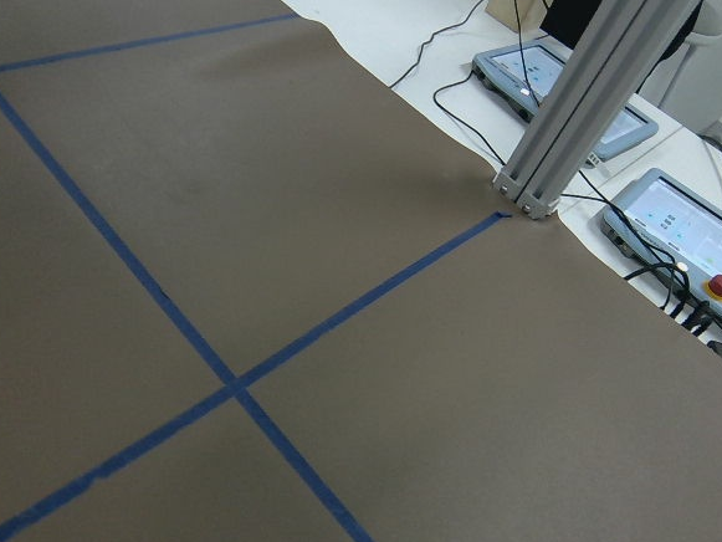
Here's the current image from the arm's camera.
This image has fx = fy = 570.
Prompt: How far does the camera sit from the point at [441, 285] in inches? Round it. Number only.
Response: 21

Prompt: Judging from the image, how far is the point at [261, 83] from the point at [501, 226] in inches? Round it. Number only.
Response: 12

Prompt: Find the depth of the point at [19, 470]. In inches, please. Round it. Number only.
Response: 13

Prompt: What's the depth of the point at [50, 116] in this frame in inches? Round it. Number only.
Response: 21

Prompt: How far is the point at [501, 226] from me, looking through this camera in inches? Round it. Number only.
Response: 24

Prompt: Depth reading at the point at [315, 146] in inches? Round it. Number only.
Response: 24

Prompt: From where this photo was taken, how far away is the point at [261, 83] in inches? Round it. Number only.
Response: 26

